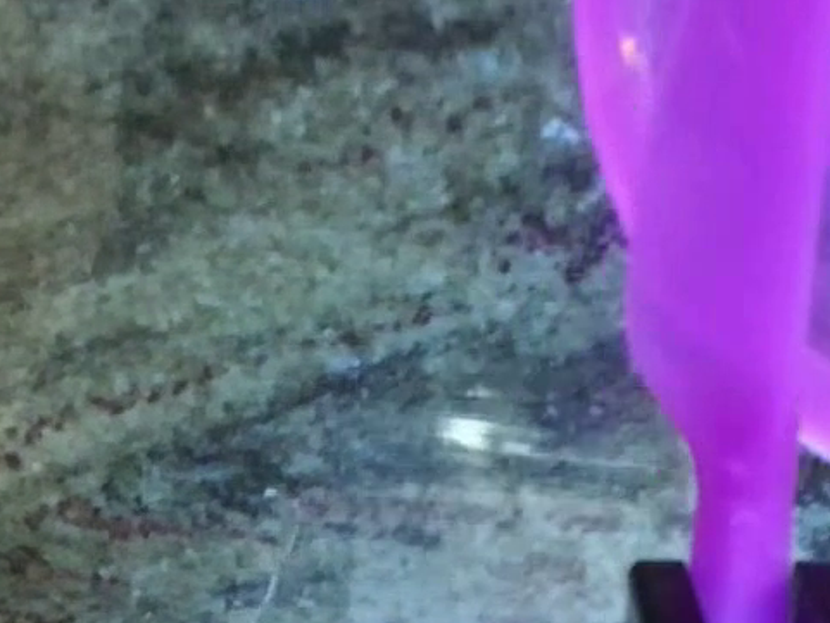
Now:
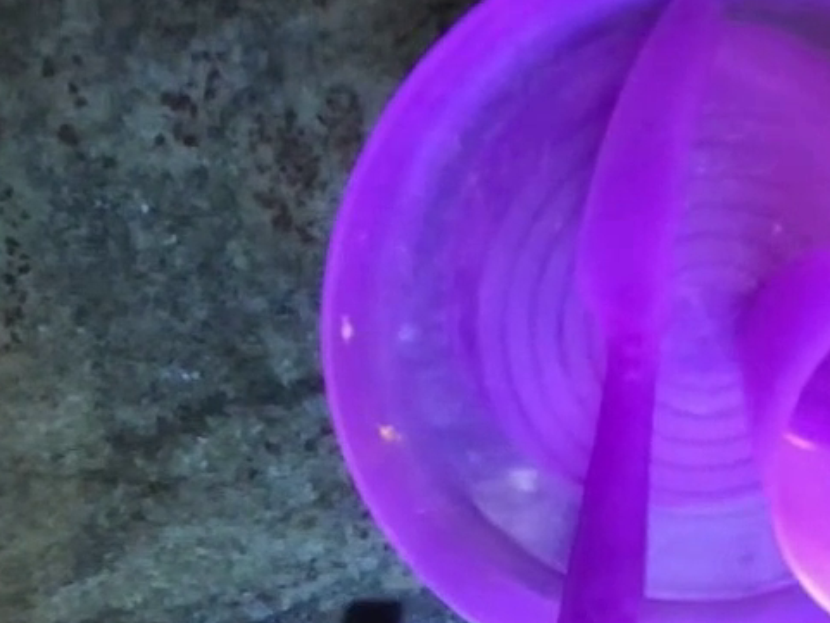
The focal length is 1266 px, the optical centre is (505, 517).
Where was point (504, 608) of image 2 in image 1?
hidden
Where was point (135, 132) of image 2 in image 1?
out of view
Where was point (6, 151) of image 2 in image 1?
out of view
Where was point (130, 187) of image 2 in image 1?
out of view
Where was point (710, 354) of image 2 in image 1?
out of view
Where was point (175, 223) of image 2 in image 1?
out of view
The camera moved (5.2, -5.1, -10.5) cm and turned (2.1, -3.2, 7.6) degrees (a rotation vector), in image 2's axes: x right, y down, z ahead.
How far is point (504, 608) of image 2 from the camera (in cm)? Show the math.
Same point in image 1: hidden, so can't triangulate
Estimated depth ≈ 32.4 cm
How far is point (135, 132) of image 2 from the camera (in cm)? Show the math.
Same point in image 1: out of view, so can't triangulate
Estimated depth ≈ 34.4 cm
